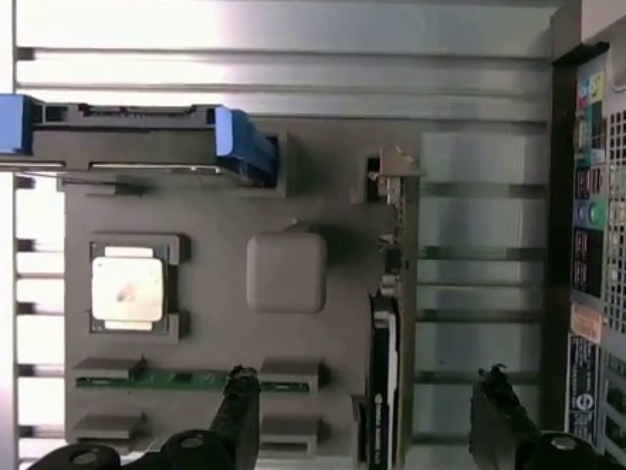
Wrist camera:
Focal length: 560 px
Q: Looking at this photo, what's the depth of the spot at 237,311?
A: Looks like 352 mm.
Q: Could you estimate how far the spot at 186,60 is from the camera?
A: Approximately 352 mm.
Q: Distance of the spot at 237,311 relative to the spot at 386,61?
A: About 181 mm, straight-line.
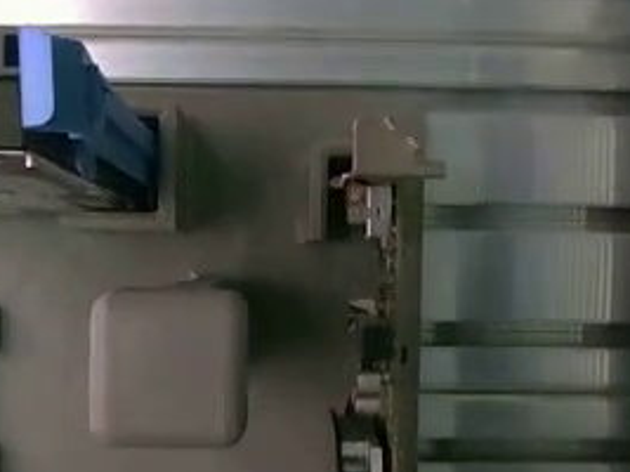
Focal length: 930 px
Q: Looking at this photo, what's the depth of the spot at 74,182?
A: Looks like 202 mm.
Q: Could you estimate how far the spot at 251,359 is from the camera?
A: Approximately 311 mm.
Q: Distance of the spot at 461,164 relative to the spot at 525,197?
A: About 25 mm, straight-line.
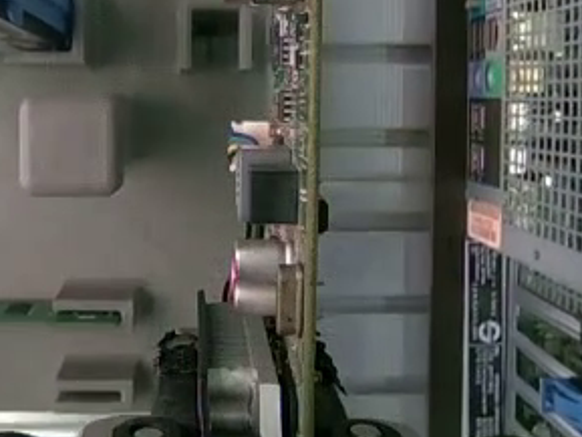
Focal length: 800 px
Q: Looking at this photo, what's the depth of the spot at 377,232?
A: Looks like 389 mm.
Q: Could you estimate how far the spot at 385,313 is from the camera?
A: Approximately 394 mm.
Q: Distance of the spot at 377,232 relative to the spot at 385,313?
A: About 39 mm, straight-line.
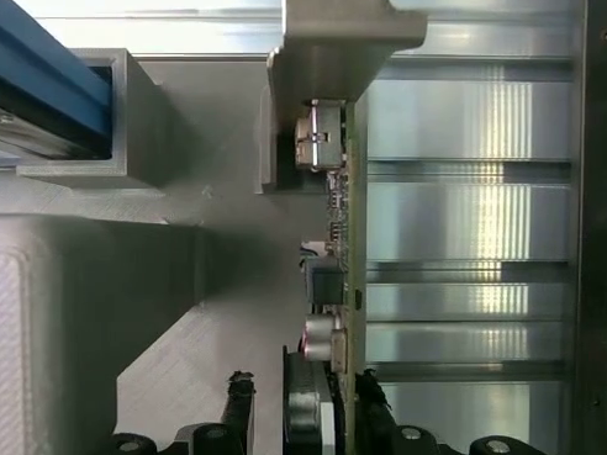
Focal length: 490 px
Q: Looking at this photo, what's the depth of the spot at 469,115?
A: Looks like 195 mm.
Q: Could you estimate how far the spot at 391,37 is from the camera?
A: Approximately 65 mm.
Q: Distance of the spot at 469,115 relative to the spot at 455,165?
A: About 20 mm, straight-line.
